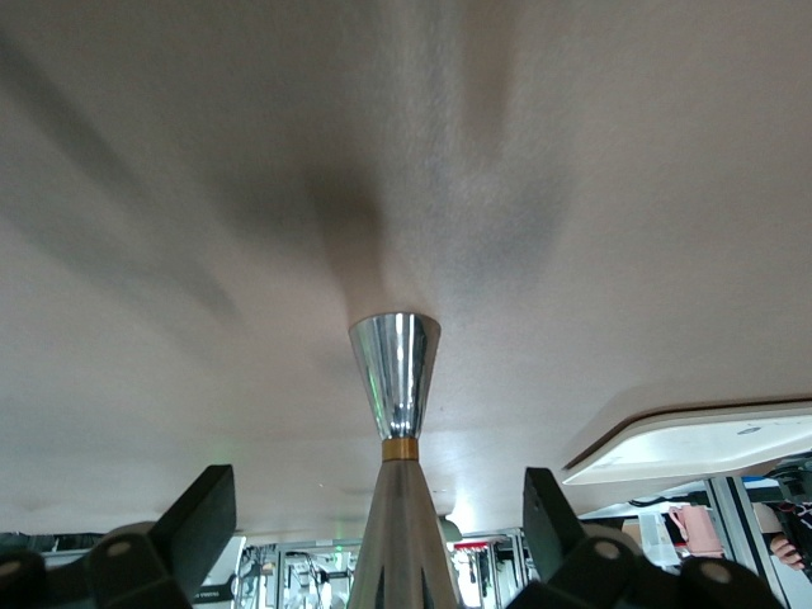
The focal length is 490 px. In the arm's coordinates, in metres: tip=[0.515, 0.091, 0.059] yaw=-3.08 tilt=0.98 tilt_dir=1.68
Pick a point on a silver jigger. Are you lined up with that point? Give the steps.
Silver jigger: pixel (404, 571)
Where the gripper would land if lowered vertically: (379, 495)
Error right in the image: about 0.006 m
Error up in the image: about -0.003 m
Image right, in the arm's axes = (cos(yaw), sin(yaw)) = (cos(-3.08), sin(-3.08)) = (-0.998, -0.062)
Image up, in the arm's axes = (-sin(yaw), cos(yaw)) = (0.062, -0.998)
Move = error right * image right + error up * image up = 0.006 * (-0.998, -0.062) + (-0.003) * (0.062, -0.998) = (-0.006, 0.003) m
Goal = tip + move = (0.515, 0.091) + (-0.006, 0.003) = (0.509, 0.094) m
Length of the move = sqrt((-0.006)^2 + 0.003^2) = 0.007 m
Lined up (within 0.02 m)? 0.007 < 0.02, so yes
